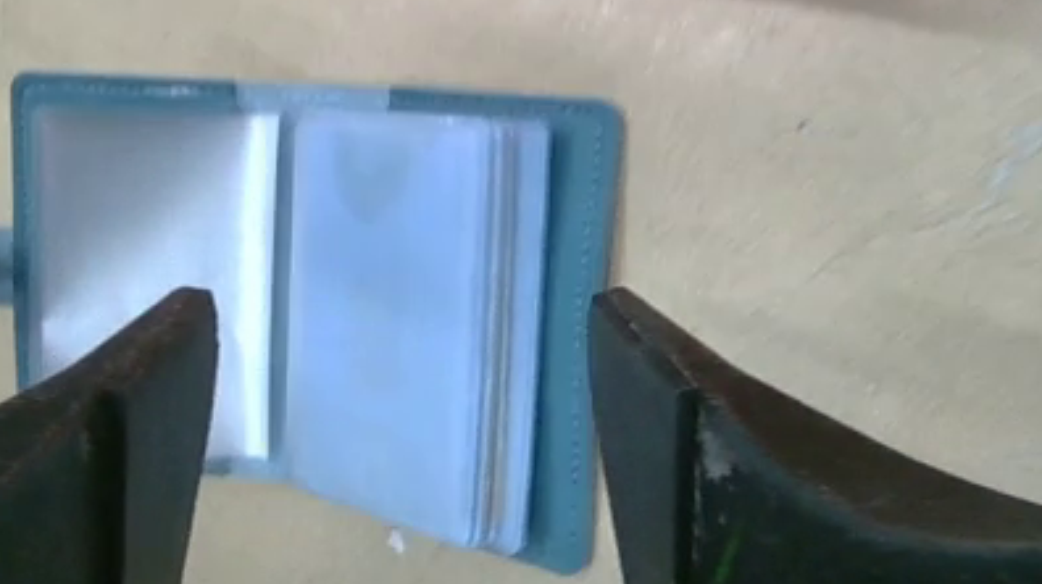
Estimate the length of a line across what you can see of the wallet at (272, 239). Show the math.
Actual size ≈ 10.2 cm
Opposite edges: (255, 478), (284, 87)
Apparent size = √((284 − 255)² + (478 − 87)²) = 392 px
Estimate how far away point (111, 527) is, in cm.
9.6
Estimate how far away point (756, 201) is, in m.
0.198
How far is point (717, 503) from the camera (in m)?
0.088
